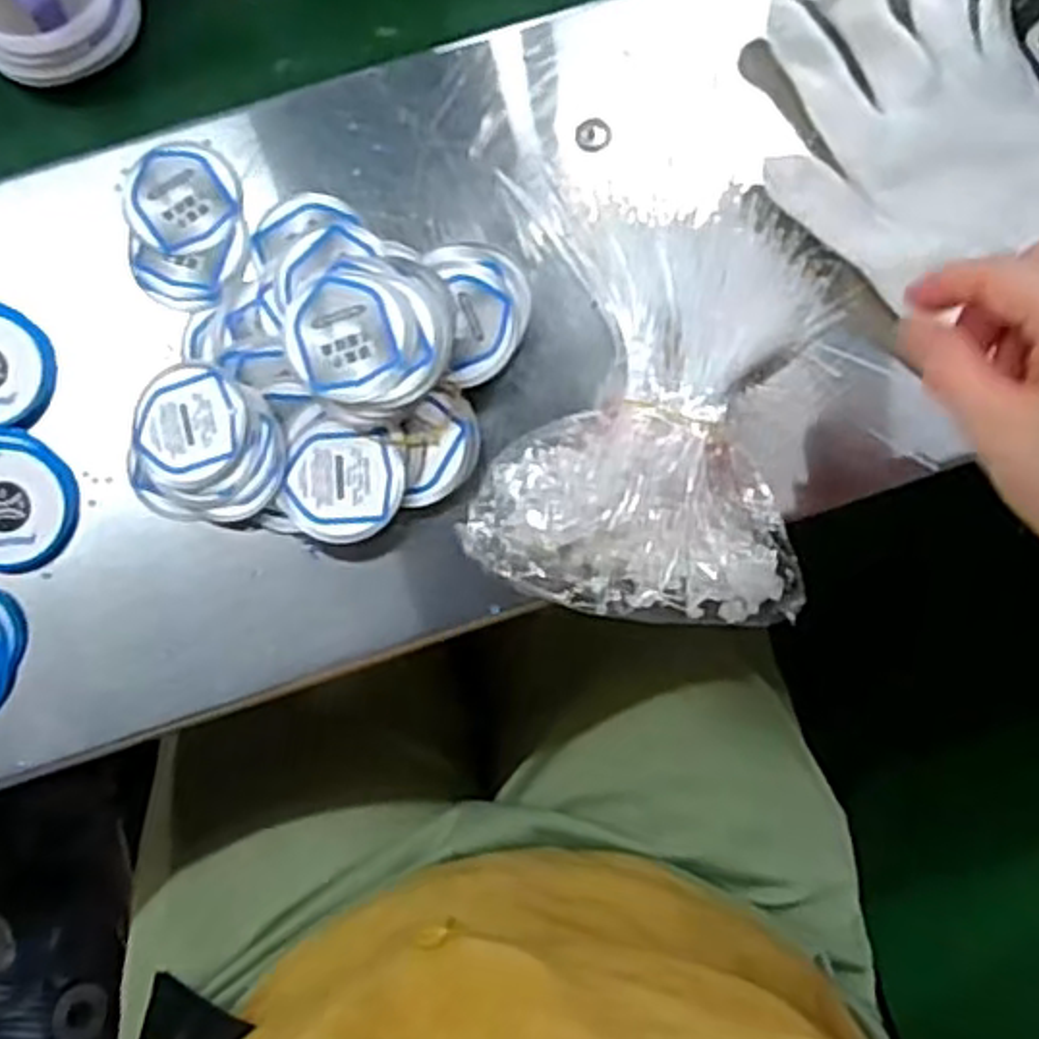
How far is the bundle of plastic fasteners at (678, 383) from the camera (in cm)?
44.1
